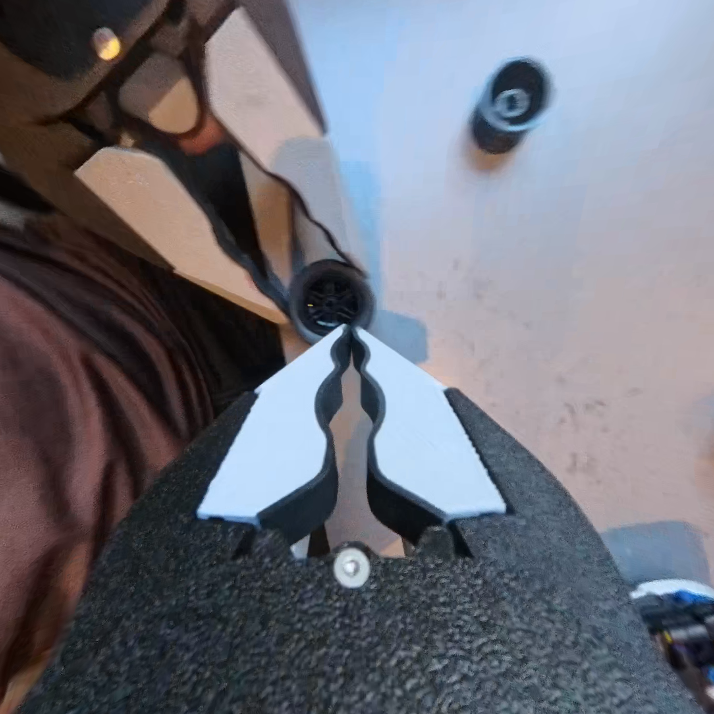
In the comparison between pixel <298, 146> and pixel <387, 261>, the closer to the camera is pixel <298, 146>.
In this image, the depth of pixel <279, 58> is roughly 4.1 inches.
From pixel <279, 58> to pixel <387, 261> it is 3.7 inches.
The depth of pixel <394, 367> is 4.2 inches.
From the viewpoint of this photo, pixel <520, 483> is 2.7 inches away.
Measured from the camera, pixel <298, 639> is 1.7 inches away.
A string stretched from pixel <298, 146> to pixel <520, 483> would measure 5.1 inches.
